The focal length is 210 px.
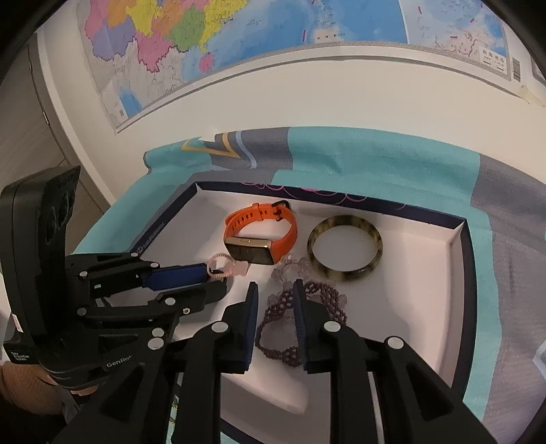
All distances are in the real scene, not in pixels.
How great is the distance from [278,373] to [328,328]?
0.067 m

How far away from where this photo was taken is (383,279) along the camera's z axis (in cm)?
13.7

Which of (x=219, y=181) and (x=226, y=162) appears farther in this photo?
(x=226, y=162)

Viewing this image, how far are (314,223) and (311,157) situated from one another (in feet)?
0.393

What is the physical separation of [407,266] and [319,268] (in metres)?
0.071

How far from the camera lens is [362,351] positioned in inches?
2.42

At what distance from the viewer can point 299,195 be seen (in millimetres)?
189

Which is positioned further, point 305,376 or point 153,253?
point 153,253

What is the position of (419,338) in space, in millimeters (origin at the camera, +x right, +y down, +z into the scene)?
(95, 67, 100)

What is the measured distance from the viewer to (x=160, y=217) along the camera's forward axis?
0.220 meters

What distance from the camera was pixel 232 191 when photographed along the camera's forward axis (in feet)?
0.756

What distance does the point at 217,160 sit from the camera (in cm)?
35.5

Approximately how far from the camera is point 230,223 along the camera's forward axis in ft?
0.635

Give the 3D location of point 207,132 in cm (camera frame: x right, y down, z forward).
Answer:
(-12.3, -19.3, 33.9)

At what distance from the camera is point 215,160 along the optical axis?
358 millimetres

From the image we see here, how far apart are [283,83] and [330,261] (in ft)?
0.744

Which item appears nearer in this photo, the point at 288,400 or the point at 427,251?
the point at 288,400
